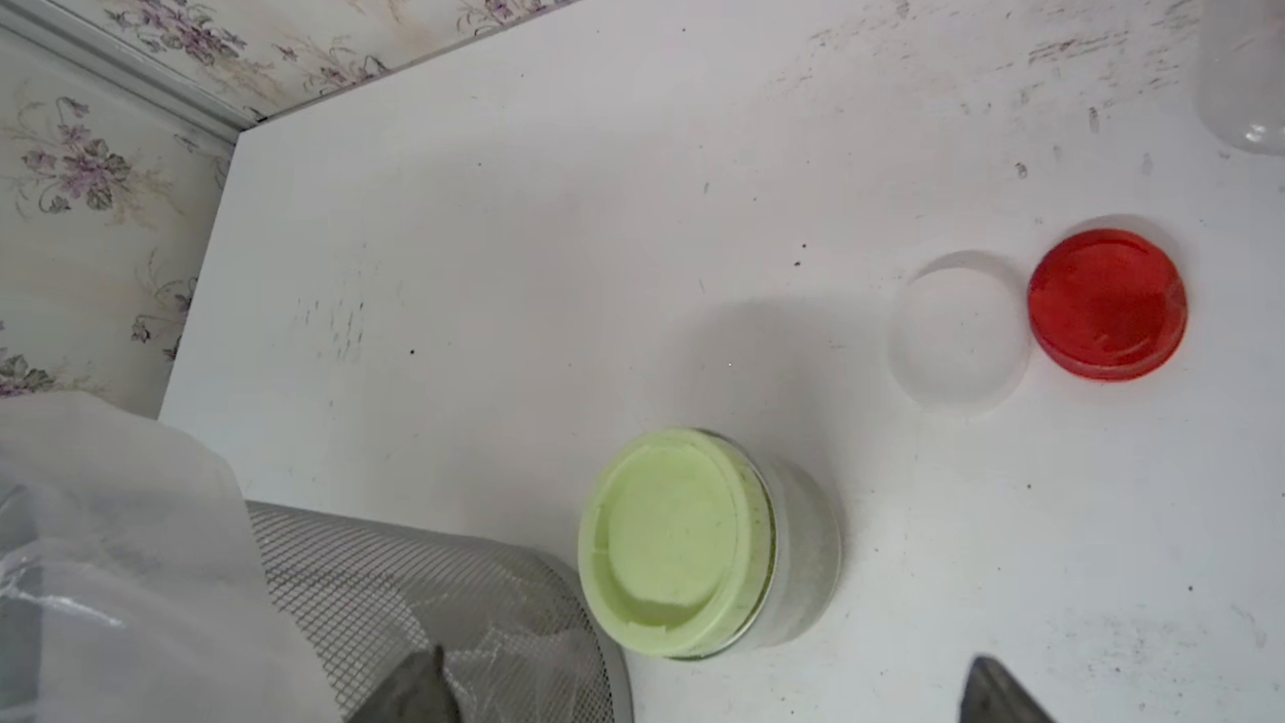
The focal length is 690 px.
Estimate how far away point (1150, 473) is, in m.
0.29
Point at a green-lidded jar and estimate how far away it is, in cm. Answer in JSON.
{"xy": [706, 530], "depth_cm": 26.5}
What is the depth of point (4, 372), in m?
0.64
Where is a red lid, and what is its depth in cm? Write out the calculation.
Location: (1104, 298)
Opposite edges: (1107, 228), (1107, 380)
Apparent size = 380 − 228 = 152 px
True size ≈ 6.5 cm
Distance from the camera = focal length × true size ÷ apparent size = 690 × 6.5 ÷ 152 = 29.5 cm
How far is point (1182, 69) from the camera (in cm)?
33.5
